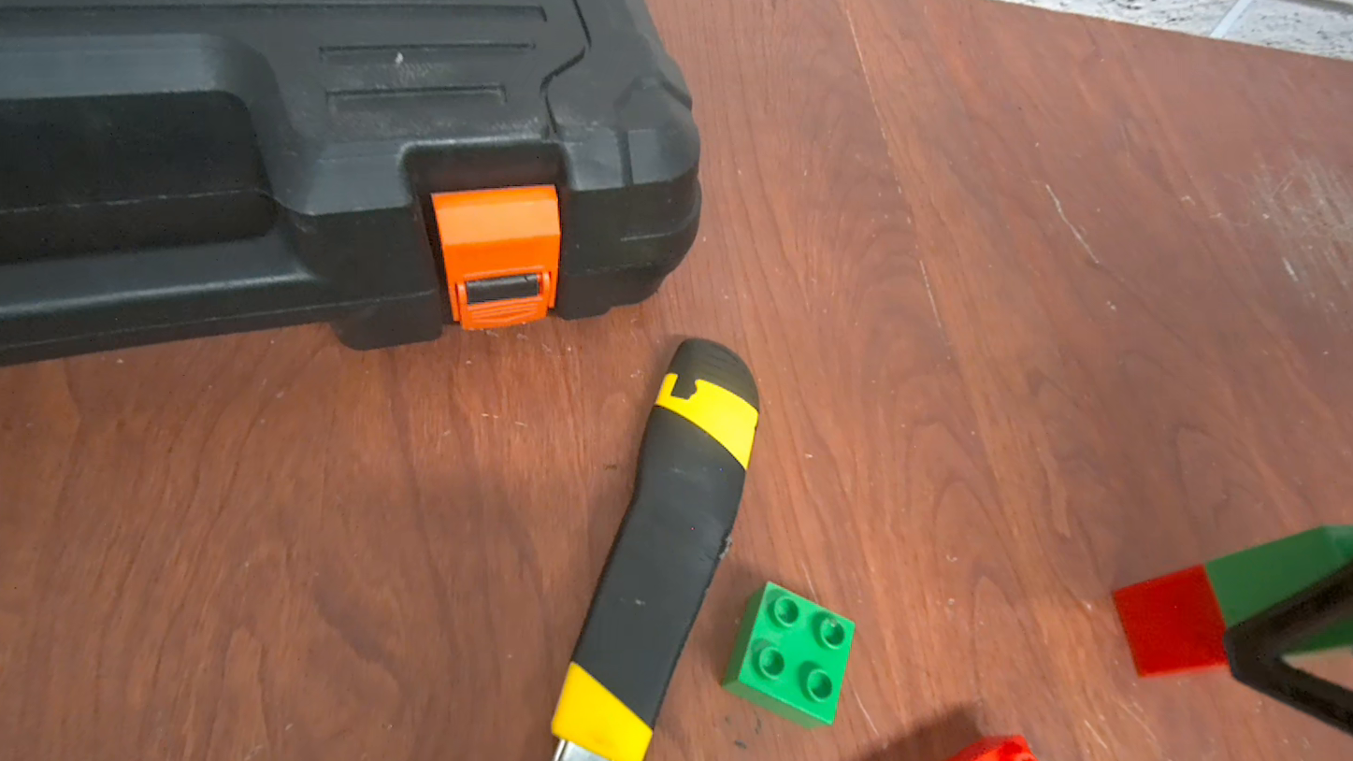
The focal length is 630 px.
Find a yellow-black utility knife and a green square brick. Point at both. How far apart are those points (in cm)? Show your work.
Yellow-black utility knife: pixel (674, 532), depth ≈ 20.7 cm
Green square brick: pixel (792, 649), depth ≈ 19.7 cm
Offset across the image ≈ 4.9 cm
Depth offset = 20.7 − 19.7 = 1.0 cm
Distance = √(offset across the image² + depth offset²) = √(4.9² + 1.0²) = 5.0 cm
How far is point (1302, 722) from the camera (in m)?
0.243
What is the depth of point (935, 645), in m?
0.227
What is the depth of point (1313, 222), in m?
0.382
